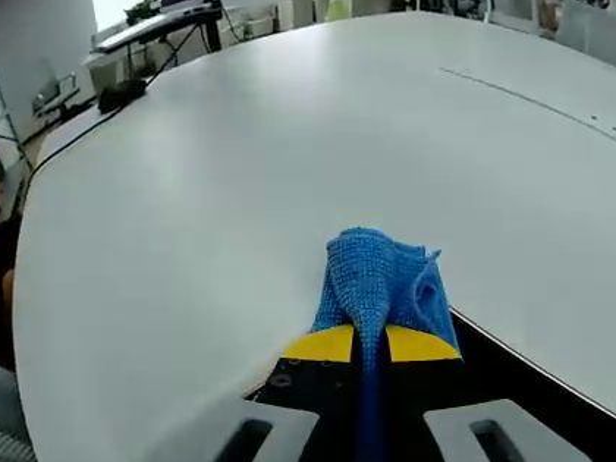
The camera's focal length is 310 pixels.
How far is the blue woven cleaning cloth from where the picture was taken (metres)?
Roughly 0.115 m
Is the surface at [277, 269] less than 0.08 m away from where the picture was taken? Return a boolean.
False
